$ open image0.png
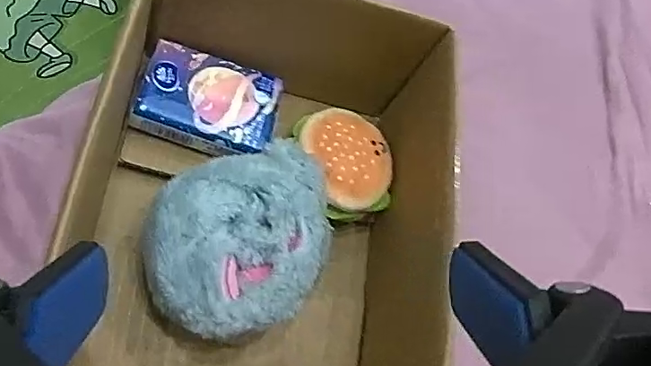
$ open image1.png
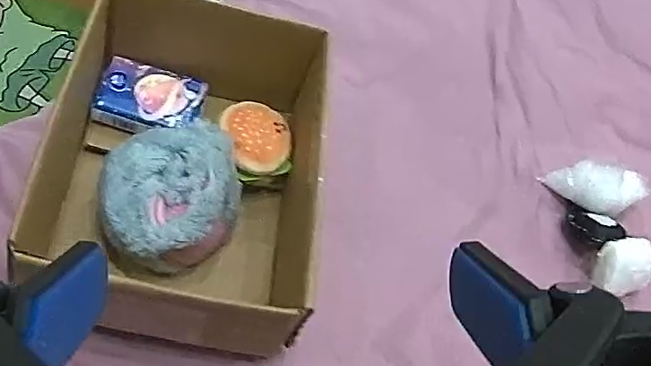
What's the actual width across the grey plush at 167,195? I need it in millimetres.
84 mm.
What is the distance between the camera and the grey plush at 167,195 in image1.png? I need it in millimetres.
366 mm.
